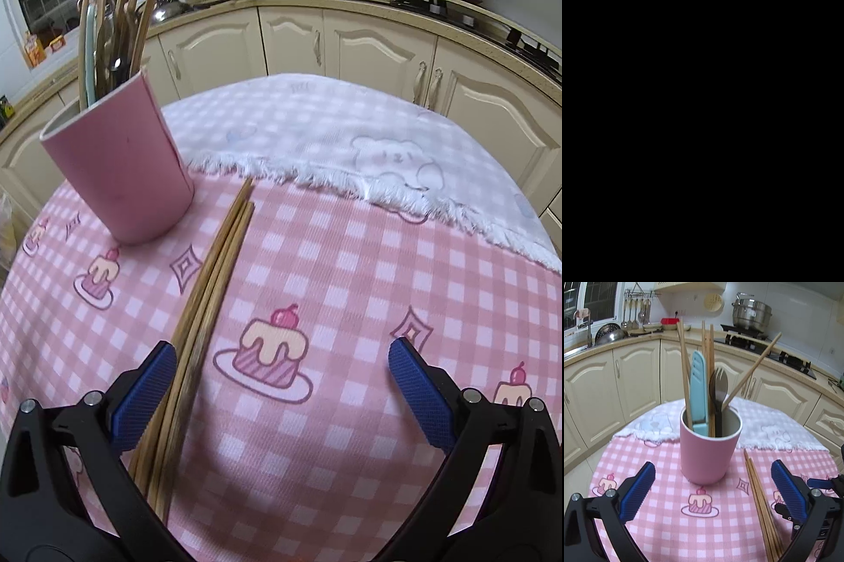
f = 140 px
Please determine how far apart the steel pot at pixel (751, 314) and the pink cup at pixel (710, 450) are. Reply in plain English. Around 990 mm.
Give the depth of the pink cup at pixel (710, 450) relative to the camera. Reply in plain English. Its depth is about 162 mm.
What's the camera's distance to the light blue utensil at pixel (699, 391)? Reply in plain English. Somewhere near 188 mm.
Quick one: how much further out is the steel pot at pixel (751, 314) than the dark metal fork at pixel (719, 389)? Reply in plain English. By about 531 mm.
